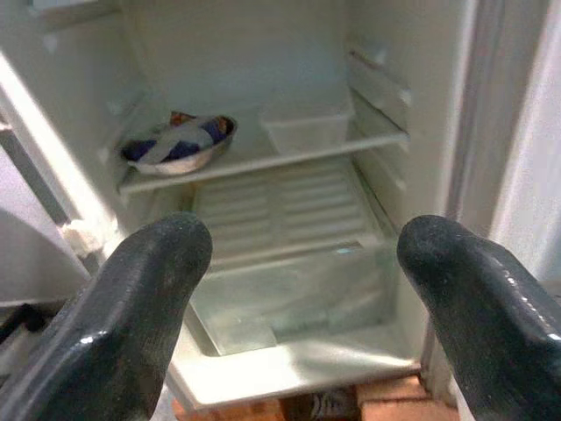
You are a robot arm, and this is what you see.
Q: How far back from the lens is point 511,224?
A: 31.0 cm.
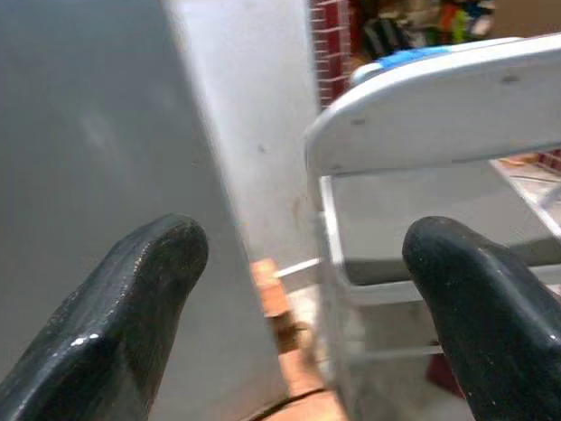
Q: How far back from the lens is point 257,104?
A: 82.6 cm.
